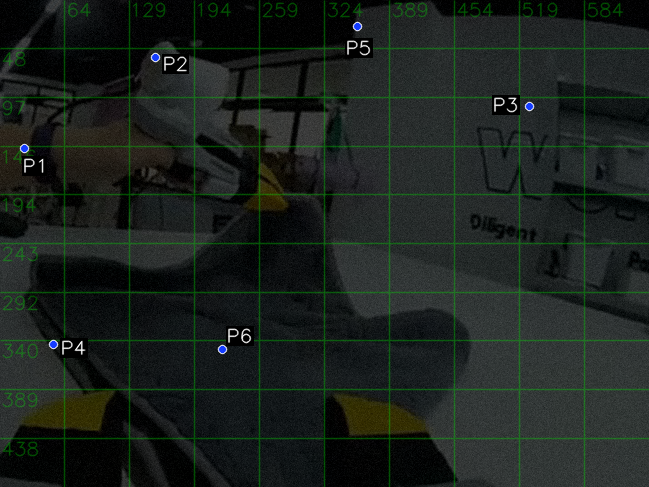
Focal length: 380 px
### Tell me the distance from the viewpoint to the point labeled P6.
Roughly 26.9cm

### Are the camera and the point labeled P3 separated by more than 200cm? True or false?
True

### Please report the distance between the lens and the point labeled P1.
Roughly 25.6cm

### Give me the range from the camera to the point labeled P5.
Roughly 311.8cm

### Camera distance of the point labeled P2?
Roughly 25.5cm

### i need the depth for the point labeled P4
Roughly 22.7cm

